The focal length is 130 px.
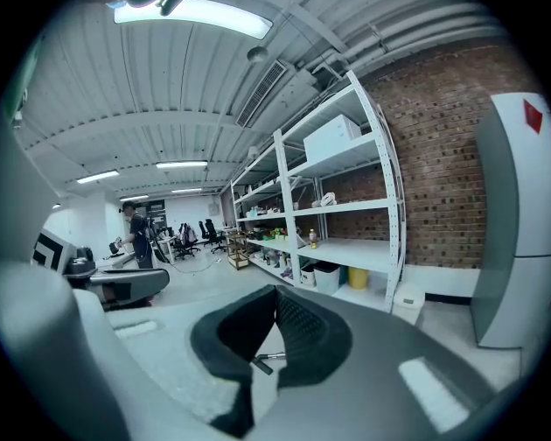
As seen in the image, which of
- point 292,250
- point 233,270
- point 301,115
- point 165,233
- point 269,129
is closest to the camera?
point 292,250

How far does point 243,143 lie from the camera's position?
9.734ft

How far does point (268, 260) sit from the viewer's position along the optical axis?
7.154ft

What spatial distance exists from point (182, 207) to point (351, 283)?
253.53 inches

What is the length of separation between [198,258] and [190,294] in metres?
2.24

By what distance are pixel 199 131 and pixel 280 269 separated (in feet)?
9.80

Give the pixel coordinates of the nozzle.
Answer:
[262, 363]

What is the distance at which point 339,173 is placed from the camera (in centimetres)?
145.9

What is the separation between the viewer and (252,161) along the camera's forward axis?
136.26 inches

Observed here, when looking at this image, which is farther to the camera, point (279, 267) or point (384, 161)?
point (279, 267)

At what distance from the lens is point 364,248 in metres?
1.08

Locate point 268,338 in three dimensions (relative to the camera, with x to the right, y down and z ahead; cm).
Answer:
(-6.3, 100.3, 90.1)

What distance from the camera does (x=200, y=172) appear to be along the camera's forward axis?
4.21m

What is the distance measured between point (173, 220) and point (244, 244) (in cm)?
438.2

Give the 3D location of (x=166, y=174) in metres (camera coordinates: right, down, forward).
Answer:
(-3.623, -1.532, 3.523)

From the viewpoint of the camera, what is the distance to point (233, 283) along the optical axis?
1999mm

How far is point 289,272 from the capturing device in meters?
1.64

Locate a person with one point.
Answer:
[137,234]

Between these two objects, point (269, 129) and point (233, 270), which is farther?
point (233, 270)
